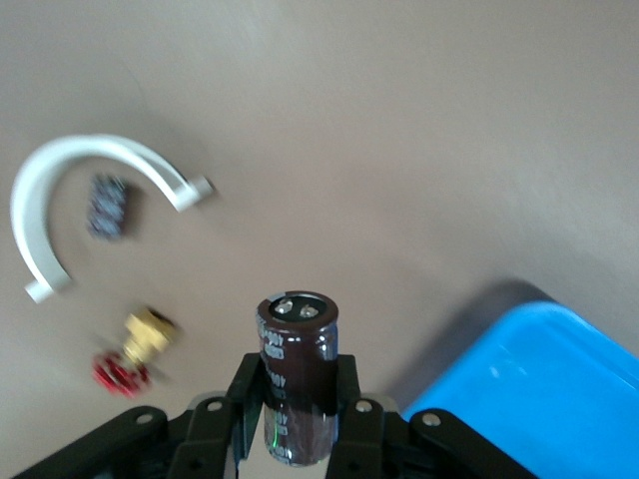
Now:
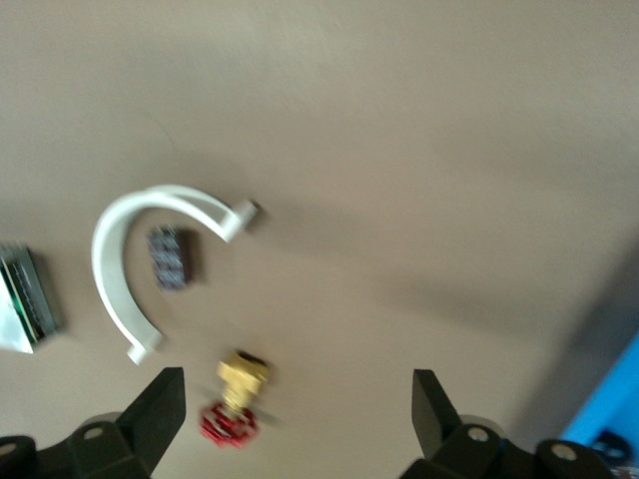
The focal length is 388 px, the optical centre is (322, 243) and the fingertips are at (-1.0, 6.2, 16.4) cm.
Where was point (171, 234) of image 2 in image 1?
[118, 186]
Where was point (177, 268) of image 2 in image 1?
[115, 220]
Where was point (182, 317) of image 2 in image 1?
[98, 265]
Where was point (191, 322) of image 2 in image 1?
[106, 272]
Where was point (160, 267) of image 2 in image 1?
[98, 214]
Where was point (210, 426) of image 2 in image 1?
[104, 374]
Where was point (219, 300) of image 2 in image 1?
[144, 258]
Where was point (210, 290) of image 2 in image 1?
[138, 246]
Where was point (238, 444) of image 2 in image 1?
[130, 395]
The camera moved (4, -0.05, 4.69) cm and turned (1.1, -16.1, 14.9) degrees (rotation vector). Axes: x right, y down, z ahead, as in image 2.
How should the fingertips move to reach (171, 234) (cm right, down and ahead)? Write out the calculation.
Same point in image 1: (118, 186)
Lens distortion: small
With the camera's turn undone = (118, 186) rotated by (-1.1, 16.1, -14.9) degrees = (235, 234)
Disparity in x = 235 - 171 = 64 px
Pixels from centre = 235 - 322 = -87 px
Depth = (focal length · move right - pixels from centre · move ahead) / disparity = (388 · 4 - (-87) · 4.69) / 64 = (1552 - (-408.03)) / 64 = 1960.03 / 64 = 30.6 cm
Right of the camera = (x - centre x) · depth / focal length = (171 - 322) · 30.6 / 388 = -11.9 cm
Down from the camera = (y - centre y) · depth / focal length = (234 - 243) · 30.6 / 388 = -0.7 cm
From the fingertips = (right, down, depth) - fingertips = (-11.9, -0.7, 30.6) - (-1.0, 6.2, 16.4) = (-10.9, -6.9, 14.2) cm
Between the fingers? no
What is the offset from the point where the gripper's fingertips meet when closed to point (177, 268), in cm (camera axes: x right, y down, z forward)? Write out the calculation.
Same point in image 1: (115, 220)
Lens distortion: small
With the camera's turn undone = (115, 220) rotated by (-1.1, 16.1, -14.9) degrees = (240, 265)
Disparity in x = 240 - 177 = 63 px
Pixels from centre = 240 - 322 = -82 px
Depth = (focal length · move right - pixels from centre · move ahead) / disparity = (388 · 4 - (-82) · 4.69) / 63 = (1552 - (-384.58)) / 63 = 1936.58 / 63 = 30.7 cm
Right of the camera = (x - centre x) · depth / focal length = (177 - 322) · 30.7 / 388 = -11.5 cm
Down from the camera = (y - centre y) · depth / focal length = (268 - 243) · 30.7 / 388 = 2.0 cm
From the fingertips = (right, down, depth) - fingertips = (-11.5, 2.0, 30.7) - (-1.0, 6.2, 16.4) = (-10.5, -4.2, 14.3) cm
Between the fingers? no
